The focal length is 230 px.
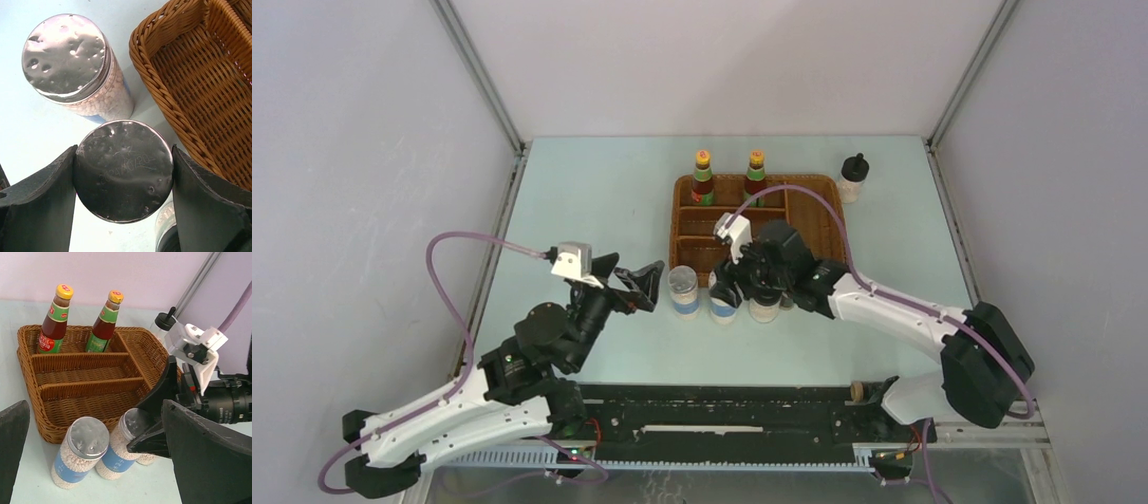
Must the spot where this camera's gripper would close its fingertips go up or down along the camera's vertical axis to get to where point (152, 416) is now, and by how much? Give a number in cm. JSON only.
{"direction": "down", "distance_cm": 4.1}

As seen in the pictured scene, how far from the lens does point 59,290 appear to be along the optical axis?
409 millimetres

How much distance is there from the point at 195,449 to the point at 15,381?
457 millimetres

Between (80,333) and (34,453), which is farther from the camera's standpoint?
(80,333)

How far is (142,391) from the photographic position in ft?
1.849

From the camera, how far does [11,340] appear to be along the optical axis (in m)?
0.541

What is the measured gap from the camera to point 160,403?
347 millimetres

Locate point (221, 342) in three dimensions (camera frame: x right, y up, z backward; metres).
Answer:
(0.094, 0.036, -0.238)

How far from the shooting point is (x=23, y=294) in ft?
2.149

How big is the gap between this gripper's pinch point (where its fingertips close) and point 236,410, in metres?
0.203

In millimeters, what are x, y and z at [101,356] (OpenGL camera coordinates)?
(-62, 54, -554)

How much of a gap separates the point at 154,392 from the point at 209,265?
2.494 ft

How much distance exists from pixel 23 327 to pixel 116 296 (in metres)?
0.225

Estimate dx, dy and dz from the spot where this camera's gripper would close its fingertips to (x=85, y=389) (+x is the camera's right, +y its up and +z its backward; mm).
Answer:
(-68, -7, -335)

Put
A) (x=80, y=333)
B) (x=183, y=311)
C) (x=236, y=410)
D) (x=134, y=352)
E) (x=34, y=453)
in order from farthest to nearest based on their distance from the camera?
(x=183, y=311)
(x=134, y=352)
(x=80, y=333)
(x=34, y=453)
(x=236, y=410)

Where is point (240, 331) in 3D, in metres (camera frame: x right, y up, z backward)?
(0.398, 0.164, -0.848)

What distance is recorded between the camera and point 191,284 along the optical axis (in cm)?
95.3

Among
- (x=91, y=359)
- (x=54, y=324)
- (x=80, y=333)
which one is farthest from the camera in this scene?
(x=80, y=333)

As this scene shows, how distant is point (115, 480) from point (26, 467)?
0.163 meters

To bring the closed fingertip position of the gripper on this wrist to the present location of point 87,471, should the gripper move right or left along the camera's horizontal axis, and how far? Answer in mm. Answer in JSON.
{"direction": "left", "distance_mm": 36}

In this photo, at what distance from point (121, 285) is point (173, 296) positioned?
0.870ft

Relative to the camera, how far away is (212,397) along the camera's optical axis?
0.282m

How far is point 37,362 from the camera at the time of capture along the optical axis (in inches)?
18.67

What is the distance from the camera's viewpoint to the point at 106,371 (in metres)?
0.596

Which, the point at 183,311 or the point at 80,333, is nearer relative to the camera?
the point at 80,333

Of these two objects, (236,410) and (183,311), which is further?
(183,311)

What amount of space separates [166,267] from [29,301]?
0.496 metres
